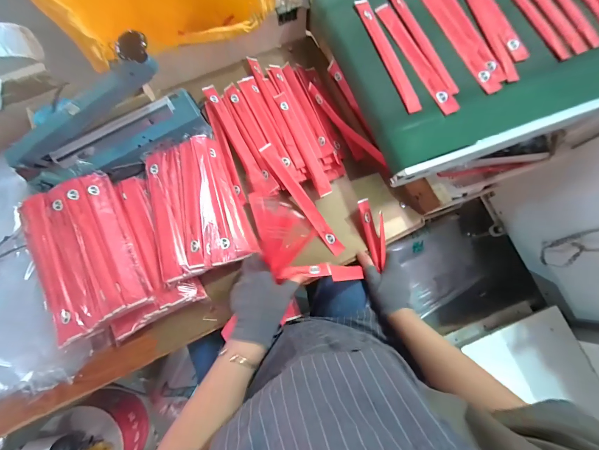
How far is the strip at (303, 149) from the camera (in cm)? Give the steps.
Edges: (279, 93), (327, 194)
Actual span ≈ 21.5 cm
Apparent span = √((327 - 279)² + (194 - 93)²) = 112 px
Focal length ≈ 260 px
Depth = focal length · actual span / apparent span = 260 · 21.5 / 112 = 49.9 cm
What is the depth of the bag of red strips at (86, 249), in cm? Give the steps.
Edges: (60, 184), (106, 323)
Actual span ≈ 23.3 cm
Apparent span = √((106 - 60)² + (323 - 184)²) = 146 px
Depth = focal length · actual span / apparent span = 260 · 23.3 / 146 = 41.5 cm
